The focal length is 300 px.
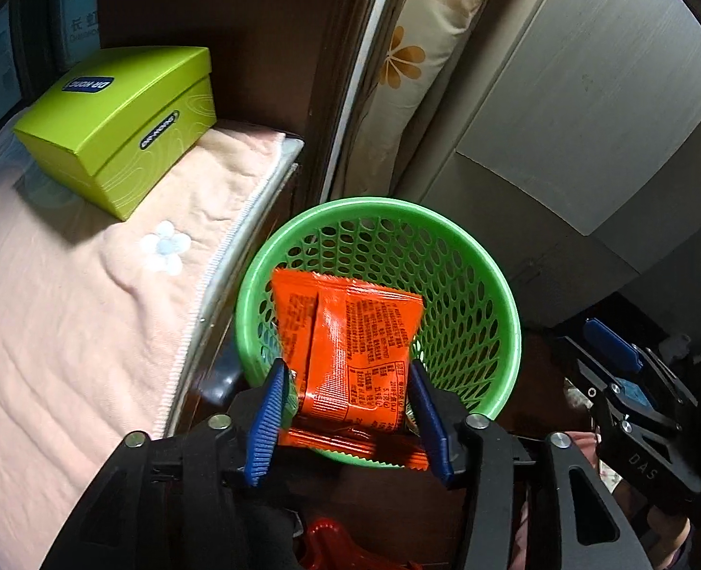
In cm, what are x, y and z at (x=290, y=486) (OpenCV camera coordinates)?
(-14.2, 48.4, 58.5)

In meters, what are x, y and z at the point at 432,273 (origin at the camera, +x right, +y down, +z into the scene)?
(0.104, -0.014, 0.367)

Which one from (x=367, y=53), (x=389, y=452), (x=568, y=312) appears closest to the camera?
(x=389, y=452)

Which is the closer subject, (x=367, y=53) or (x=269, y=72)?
(x=269, y=72)

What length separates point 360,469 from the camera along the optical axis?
25.34 inches

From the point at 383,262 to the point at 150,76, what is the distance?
13.23 inches

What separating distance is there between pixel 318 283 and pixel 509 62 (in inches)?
17.31

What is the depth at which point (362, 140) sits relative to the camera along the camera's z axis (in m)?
0.613

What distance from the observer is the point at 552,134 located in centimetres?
36.1

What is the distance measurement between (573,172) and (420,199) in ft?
1.088

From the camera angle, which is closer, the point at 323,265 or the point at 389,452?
the point at 389,452

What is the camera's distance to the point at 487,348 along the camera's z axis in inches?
11.31

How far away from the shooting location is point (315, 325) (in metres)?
0.124

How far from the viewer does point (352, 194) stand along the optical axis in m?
0.772

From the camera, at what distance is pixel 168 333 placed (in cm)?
15.8

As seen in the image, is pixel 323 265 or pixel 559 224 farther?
pixel 559 224

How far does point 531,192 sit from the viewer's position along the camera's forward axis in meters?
0.478

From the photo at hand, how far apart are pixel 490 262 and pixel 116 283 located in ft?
1.134

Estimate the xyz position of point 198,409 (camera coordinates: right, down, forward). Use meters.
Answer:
(-0.129, 0.106, 0.213)

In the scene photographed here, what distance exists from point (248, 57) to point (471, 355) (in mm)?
388

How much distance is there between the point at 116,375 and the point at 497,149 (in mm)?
582

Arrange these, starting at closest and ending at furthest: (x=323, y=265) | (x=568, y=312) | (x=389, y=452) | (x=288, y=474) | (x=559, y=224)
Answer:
(x=389, y=452) < (x=323, y=265) < (x=559, y=224) < (x=288, y=474) < (x=568, y=312)

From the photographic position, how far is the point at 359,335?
4.76 inches
